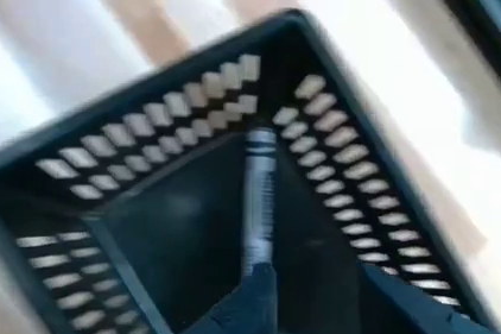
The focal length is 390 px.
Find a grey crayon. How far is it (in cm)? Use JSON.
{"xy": [258, 202], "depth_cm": 15.9}
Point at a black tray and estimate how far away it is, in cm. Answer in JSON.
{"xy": [56, 226], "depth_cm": 12.7}
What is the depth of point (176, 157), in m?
0.155
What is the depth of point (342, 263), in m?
0.171
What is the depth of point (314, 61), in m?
0.127
